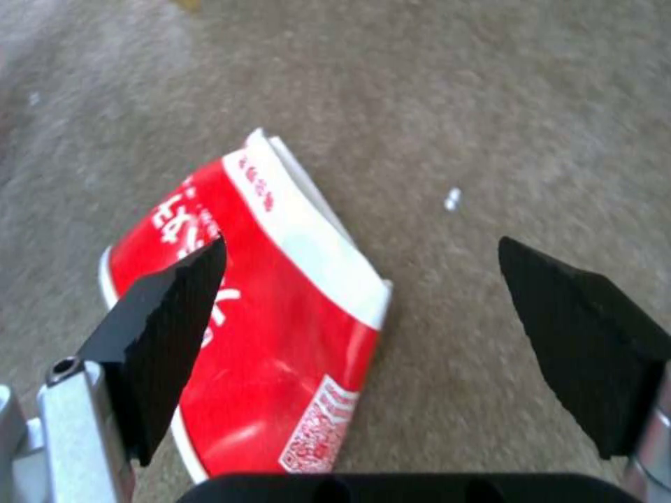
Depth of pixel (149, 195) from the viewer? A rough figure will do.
Depth: 0.21 m.

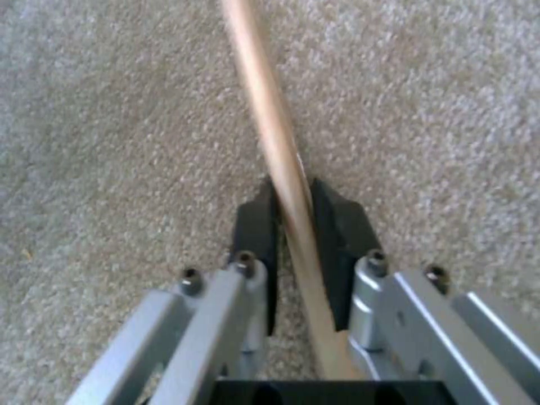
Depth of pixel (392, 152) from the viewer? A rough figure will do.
Depth: 0.12 m.

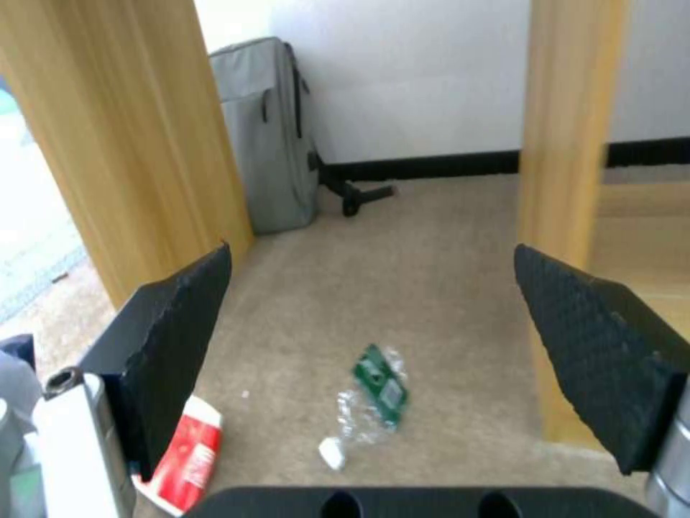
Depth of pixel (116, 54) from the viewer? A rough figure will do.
Depth: 0.58 m.

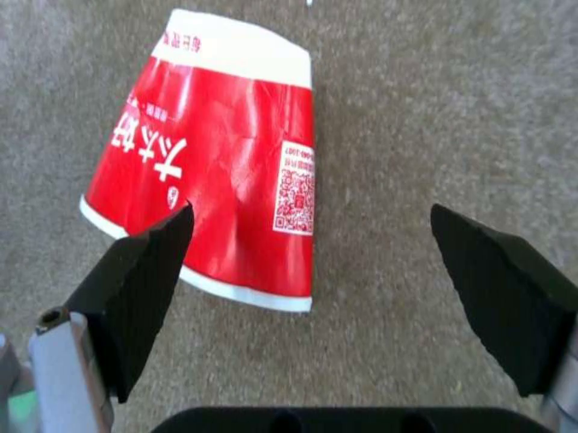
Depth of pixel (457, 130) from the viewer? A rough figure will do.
Depth: 0.18 m.

